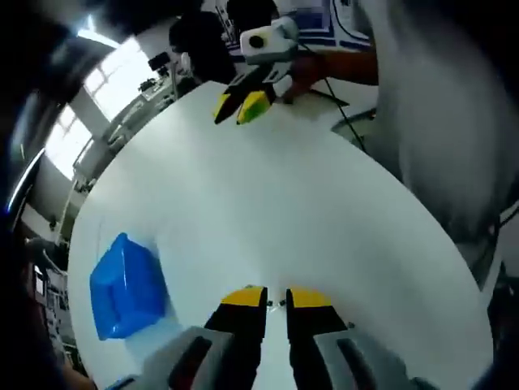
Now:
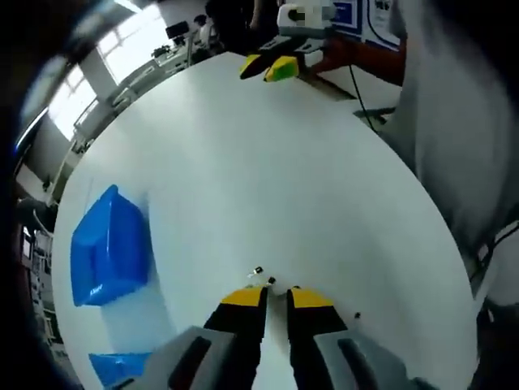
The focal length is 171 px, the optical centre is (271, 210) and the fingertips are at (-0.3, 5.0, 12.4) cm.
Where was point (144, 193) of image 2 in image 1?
[152, 237]
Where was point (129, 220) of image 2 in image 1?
[141, 262]
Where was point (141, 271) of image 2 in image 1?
[158, 305]
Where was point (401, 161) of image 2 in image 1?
[389, 174]
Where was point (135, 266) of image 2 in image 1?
[151, 300]
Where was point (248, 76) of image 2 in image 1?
[222, 120]
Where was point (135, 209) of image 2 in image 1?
[145, 251]
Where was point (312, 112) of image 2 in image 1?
[294, 138]
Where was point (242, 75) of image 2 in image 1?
[217, 120]
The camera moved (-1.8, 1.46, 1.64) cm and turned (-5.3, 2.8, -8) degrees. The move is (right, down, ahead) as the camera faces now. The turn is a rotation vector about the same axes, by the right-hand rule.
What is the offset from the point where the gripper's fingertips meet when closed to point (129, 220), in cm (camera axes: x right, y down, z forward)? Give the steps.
Match in image 1: (141, 262)
Lens distortion: too large to triangulate
Estimated depth ~ 14.9 cm
Right of the camera ~ -16.8 cm
Down from the camera ~ 1.1 cm
Offset = (right, down, depth) - fingertips = (-16.8, 1.1, 14.9) - (-0.3, 5.0, 12.4) = (-16.5, -3.9, 2.5) cm
Is that point where the fingertips would close? no
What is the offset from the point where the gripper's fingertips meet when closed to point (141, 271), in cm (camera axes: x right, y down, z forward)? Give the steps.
Match in image 1: (158, 305)
Lens distortion: too large to triangulate
Estimated depth ~ 13.6 cm
Right of the camera ~ -14.1 cm
Down from the camera ~ 6.5 cm
Offset = (right, down, depth) - fingertips = (-14.1, 6.5, 13.6) - (-0.3, 5.0, 12.4) = (-13.8, 1.5, 1.2) cm
Is that point where the fingertips would close? no
